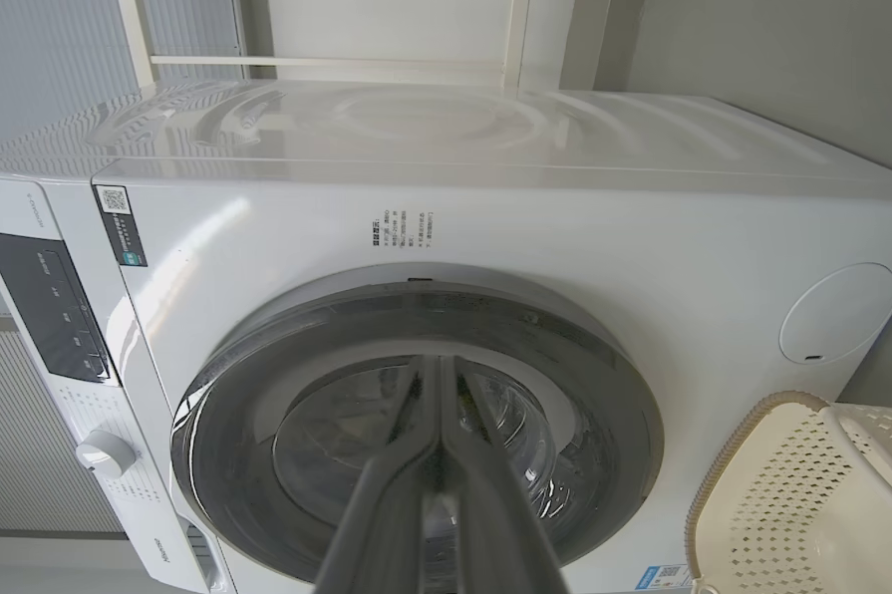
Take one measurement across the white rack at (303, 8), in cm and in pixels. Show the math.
Physical size ≈ 70.4 cm
Endpoints: (121, 8), (527, 8)
Apparent size = 527 − 121 = 406 px
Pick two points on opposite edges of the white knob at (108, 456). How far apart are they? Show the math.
Physical size ≈ 5.0 cm
Endpoints: (84, 440), (127, 469)
Apparent size = √((127 − 84)² + (469 − 440)²) = 52 px
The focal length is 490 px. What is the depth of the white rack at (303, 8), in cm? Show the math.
Distance from the camera = focal length × physical size / apparent size = 490 × 70.4 / 406 = 85.0 cm
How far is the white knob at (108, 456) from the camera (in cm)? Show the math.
Distance from the camera = focal length × physical size / apparent size = 490 × 5.0 / 52 = 47.1 cm
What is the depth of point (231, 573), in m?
0.582
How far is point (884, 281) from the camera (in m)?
0.373
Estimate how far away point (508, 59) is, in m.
0.946
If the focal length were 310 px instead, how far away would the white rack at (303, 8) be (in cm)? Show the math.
Distance from the camera = focal length × physical size / apparent size = 310 × 70.4 / 406 = 53.8 cm
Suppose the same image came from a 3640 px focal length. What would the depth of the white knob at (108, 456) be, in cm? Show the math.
Distance from the camera = focal length × physical size / apparent size = 3640 × 5.0 / 52 = 350.0 cm
